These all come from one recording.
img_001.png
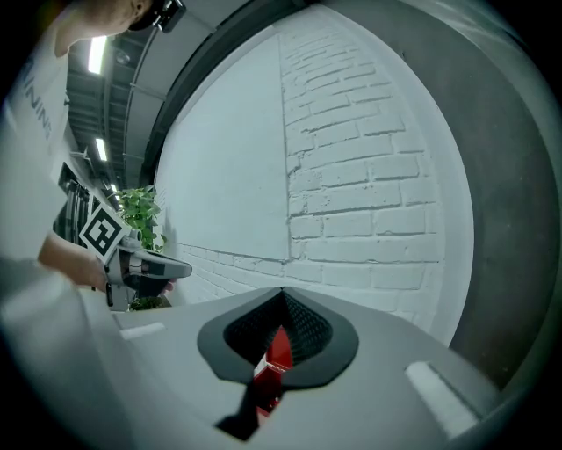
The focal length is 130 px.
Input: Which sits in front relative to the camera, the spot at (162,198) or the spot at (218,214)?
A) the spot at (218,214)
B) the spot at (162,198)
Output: A
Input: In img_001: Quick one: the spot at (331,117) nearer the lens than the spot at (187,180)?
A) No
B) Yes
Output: B
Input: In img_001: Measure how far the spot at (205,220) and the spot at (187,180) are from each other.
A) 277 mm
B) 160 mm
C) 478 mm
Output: C
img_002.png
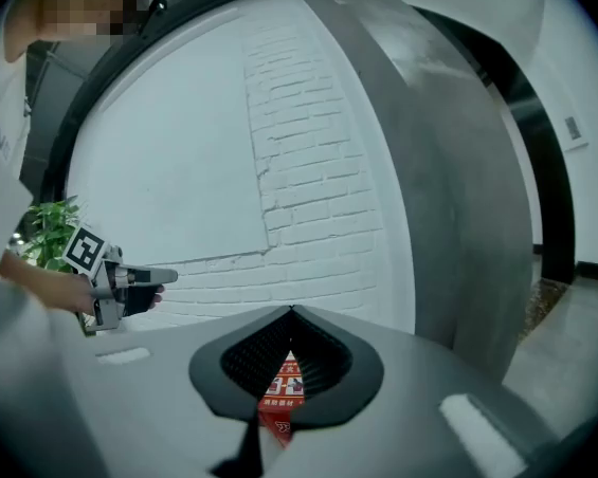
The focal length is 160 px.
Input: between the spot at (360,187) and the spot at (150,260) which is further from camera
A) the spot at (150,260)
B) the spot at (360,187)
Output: A
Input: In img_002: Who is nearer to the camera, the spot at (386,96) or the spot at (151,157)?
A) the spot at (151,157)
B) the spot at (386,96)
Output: B
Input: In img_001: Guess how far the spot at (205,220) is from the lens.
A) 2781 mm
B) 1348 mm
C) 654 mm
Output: C
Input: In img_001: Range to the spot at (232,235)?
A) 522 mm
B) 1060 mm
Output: A
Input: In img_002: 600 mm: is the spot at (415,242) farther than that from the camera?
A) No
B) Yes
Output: A
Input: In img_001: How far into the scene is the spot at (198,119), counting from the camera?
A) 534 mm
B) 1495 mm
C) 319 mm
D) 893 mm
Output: D
